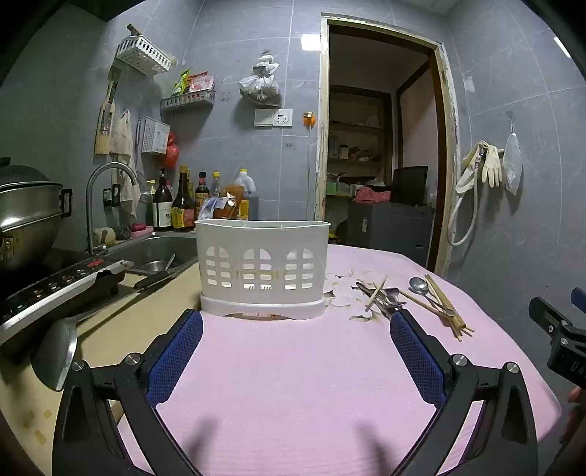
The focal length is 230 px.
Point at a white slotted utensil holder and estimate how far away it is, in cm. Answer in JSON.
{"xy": [261, 267], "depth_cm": 28.4}
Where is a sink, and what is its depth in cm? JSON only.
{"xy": [160, 252], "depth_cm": 75.4}
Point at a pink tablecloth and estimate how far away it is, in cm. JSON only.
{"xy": [293, 366], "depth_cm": 20.5}
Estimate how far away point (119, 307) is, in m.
0.26
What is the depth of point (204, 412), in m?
0.13
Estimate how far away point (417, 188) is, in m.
1.40
